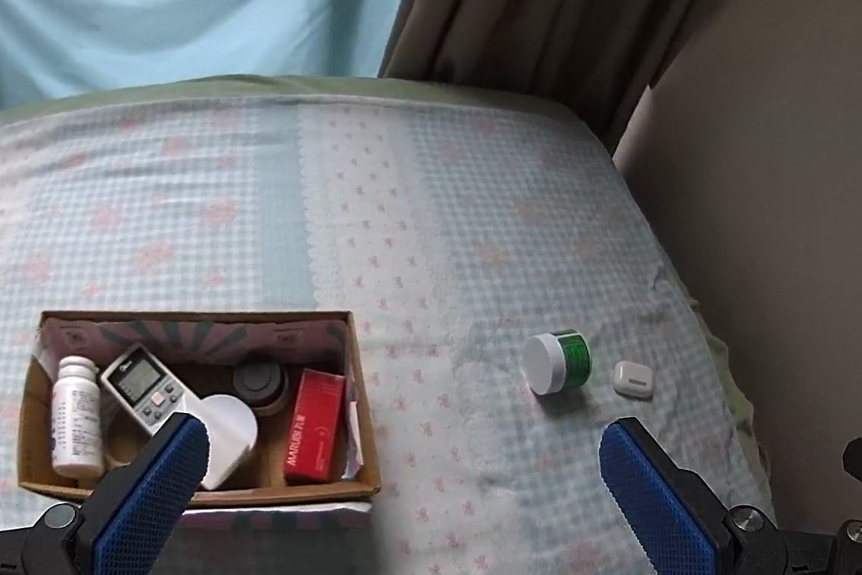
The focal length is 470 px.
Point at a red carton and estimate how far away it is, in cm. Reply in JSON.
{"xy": [317, 424], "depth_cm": 43.2}
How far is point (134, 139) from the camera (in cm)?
62.6
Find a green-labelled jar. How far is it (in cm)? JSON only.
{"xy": [556, 362], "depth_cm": 49.7}
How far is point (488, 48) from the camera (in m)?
0.83
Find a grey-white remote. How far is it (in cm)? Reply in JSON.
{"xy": [146, 390], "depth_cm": 39.3}
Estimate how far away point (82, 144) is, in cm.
60.1
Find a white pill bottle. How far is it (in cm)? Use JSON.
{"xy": [76, 417], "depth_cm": 33.6}
